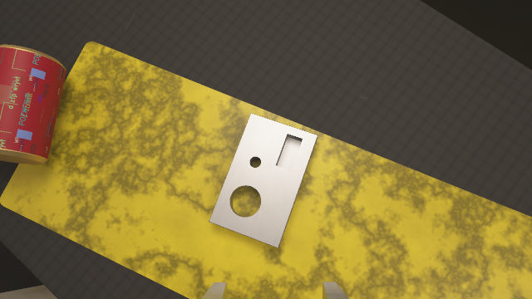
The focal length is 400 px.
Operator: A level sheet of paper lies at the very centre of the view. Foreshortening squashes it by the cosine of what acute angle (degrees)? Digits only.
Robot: 13
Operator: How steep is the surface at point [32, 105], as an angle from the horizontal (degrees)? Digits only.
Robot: 57
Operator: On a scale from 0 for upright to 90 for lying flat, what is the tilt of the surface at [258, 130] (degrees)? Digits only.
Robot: 90
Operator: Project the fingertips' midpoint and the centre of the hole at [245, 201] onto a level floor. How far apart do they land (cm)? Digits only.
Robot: 7.0
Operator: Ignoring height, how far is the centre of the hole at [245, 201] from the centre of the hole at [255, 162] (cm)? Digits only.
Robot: 4.1
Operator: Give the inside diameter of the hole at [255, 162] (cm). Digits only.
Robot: 1.2
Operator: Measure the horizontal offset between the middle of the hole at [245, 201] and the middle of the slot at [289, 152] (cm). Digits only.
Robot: 6.6
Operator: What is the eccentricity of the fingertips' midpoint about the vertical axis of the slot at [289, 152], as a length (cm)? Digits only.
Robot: 10.5
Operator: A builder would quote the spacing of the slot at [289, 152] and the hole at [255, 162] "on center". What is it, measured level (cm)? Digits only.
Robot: 3.6
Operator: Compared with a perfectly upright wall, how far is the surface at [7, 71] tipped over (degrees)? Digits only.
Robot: 77
